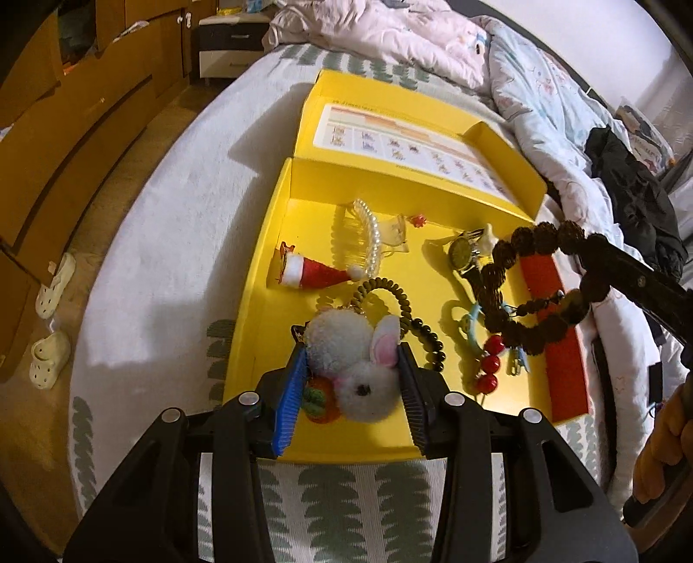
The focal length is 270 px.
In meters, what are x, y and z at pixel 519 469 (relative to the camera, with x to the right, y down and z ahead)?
(0.048, 0.052, 0.049)

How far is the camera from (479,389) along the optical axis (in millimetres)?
207

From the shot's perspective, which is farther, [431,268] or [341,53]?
[341,53]

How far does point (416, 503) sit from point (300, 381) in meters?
0.18

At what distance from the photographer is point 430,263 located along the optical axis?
0.28 m

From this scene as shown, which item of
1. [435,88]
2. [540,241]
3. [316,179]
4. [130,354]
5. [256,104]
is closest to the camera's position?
[540,241]

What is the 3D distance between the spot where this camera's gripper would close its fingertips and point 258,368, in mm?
97

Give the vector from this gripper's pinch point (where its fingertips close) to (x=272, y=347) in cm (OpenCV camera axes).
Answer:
(-5.9, 1.7, 7.1)

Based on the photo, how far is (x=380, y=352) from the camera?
112mm

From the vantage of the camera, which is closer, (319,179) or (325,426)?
(325,426)

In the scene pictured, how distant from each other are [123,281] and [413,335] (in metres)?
0.28

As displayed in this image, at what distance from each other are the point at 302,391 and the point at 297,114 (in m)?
0.39

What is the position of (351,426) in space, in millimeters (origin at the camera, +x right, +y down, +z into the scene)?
(2, 109, 182)

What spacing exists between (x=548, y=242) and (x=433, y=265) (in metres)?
0.15

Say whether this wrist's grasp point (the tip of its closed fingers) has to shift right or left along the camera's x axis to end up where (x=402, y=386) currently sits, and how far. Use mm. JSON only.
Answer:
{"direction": "right", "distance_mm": 22}

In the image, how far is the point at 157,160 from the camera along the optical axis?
76.4 cm

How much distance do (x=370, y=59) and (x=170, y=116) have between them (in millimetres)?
991

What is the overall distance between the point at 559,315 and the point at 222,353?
0.753 ft

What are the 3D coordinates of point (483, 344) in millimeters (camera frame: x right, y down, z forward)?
(135, 62, 238)

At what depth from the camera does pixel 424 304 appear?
0.25m

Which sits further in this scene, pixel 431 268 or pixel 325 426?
pixel 431 268

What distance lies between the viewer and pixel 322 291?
0.23 meters

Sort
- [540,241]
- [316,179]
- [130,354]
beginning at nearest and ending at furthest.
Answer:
[540,241], [130,354], [316,179]

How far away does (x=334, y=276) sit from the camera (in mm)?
225

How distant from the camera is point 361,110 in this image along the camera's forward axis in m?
0.37

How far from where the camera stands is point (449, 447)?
0.206 ft

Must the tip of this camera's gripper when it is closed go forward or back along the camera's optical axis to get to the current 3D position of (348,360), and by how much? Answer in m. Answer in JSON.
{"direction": "back", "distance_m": 0.021}
